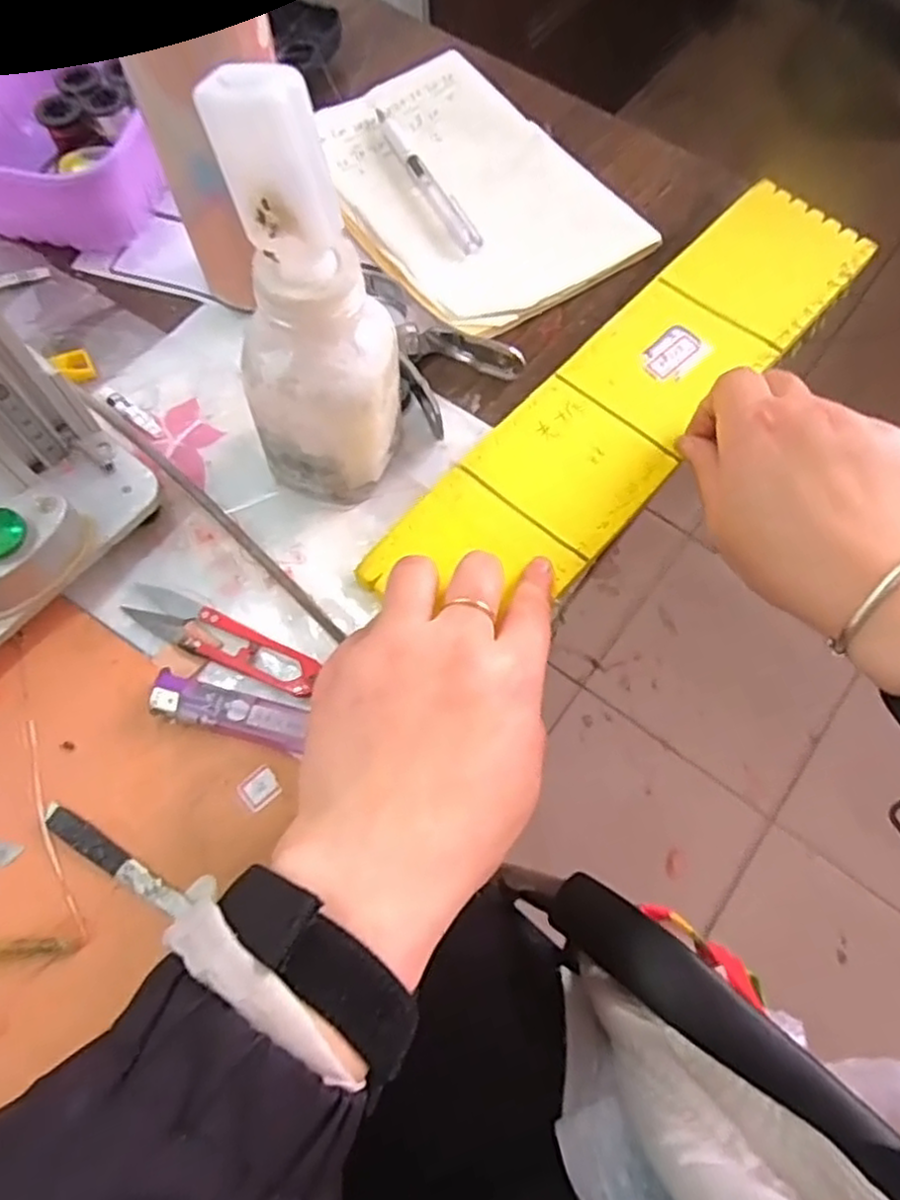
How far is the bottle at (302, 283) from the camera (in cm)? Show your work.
Opposite edges: (268, 63), (346, 503)
True size: about 18.0 cm
Size in the image = sqrt((346 - 268)^2 + (503 - 63)^2) = 447 px
Focal length: about 720 px
Distance = focal length * true size / size in the image = 720 * 18.0 / 447 = 29.0 cm
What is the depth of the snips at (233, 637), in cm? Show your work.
Opposite edges: (127, 605), (311, 694)
True size: about 9.4 cm
Size in the image = sqrt((311 - 127)^2 + (694 - 605)^2) = 204 px
Distance = focal length * true size / size in the image = 720 * 9.4 / 204 = 33.2 cm
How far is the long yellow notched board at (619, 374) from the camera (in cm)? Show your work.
Opposite edges: (781, 190), (376, 594)
True size: about 29.7 cm
Size in the image = sqrt((781 - 376)^2 + (594 - 190)^2) = 572 px
Distance = focal length * true size / size in the image = 720 * 29.7 / 572 = 37.4 cm
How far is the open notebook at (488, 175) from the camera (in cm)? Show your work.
Opposite edges: (352, 98), (574, 296)
True size: about 18.1 cm
Size in the image = sqrt((574 - 352)^2 + (296 - 98)^2) = 297 px
Distance = focal length * true size / size in the image = 720 * 18.1 / 297 = 43.9 cm
